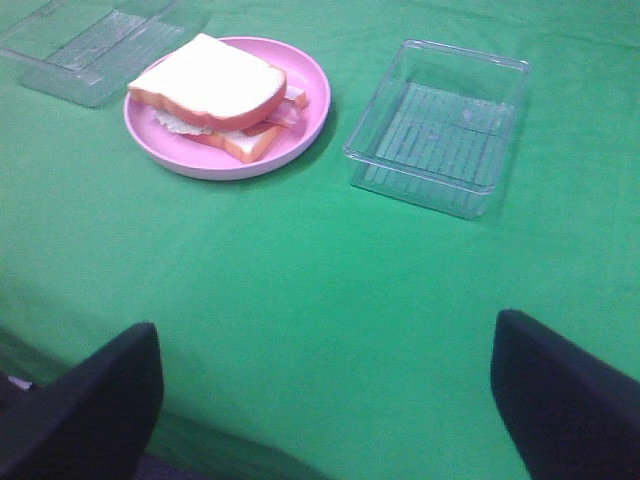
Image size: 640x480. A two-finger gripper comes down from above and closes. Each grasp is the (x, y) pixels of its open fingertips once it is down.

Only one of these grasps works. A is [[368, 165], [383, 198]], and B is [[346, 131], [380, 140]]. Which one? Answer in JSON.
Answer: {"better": "B", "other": "slips"}

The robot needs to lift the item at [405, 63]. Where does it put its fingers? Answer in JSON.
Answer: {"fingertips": [[488, 146], [514, 153]]}

